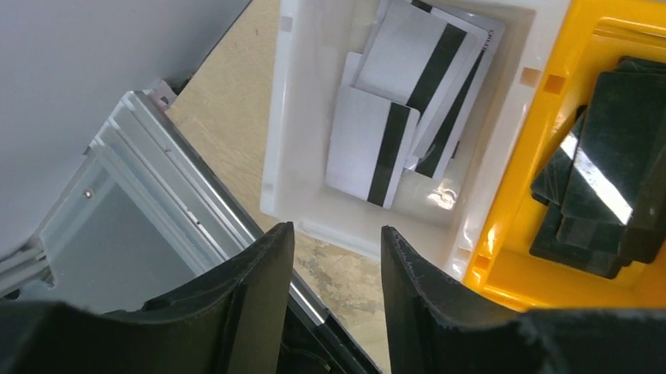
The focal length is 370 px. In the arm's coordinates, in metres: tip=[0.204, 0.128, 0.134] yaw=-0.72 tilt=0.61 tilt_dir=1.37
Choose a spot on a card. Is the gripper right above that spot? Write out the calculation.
Card: at (373, 121)
Spot straight below the gripper: (395, 160)
Error right in the picture ≈ -0.016 m
Error up in the picture ≈ 0.024 m
Picture right, in the arm's axes = (cos(yaw), sin(yaw)) = (cos(-0.72), sin(-0.72)) = (0.752, -0.659)
Picture up, in the arm's axes = (-sin(yaw), cos(yaw)) = (0.659, 0.752)
Move = error right × picture right + error up × picture up = -0.016 × (0.752, -0.659) + 0.024 × (0.659, 0.752) = (0.004, 0.029) m
New position = tip + move = (0.204, 0.128) + (0.004, 0.029) = (0.208, 0.157) m
Distance to move = √(0.004² + 0.029²) = 0.029 m
Lined up (within 0.02 m)? 0.029 ≥ 0.02, so no
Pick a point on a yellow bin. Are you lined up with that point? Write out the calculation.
Yellow bin: at (615, 26)
Spot straight below the gripper: (395, 160)
Error right in the picture ≈ 0.094 m
Error up in the picture ≈ 0.079 m
Picture right, in the arm's axes = (cos(yaw), sin(yaw)) = (cos(-0.72), sin(-0.72)) = (0.752, -0.659)
Picture up, in the arm's axes = (-sin(yaw), cos(yaw)) = (0.659, 0.752)
Move = error right × picture right + error up × picture up = 0.094 × (0.752, -0.659) + 0.079 × (0.659, 0.752) = (0.123, -0.003) m
New position = tip + move = (0.204, 0.128) + (0.123, -0.003) = (0.327, 0.125) m
Distance to move = √(0.123² + (-0.003)²) = 0.123 m
Lined up (within 0.02 m)? 0.123 ≥ 0.02, so no
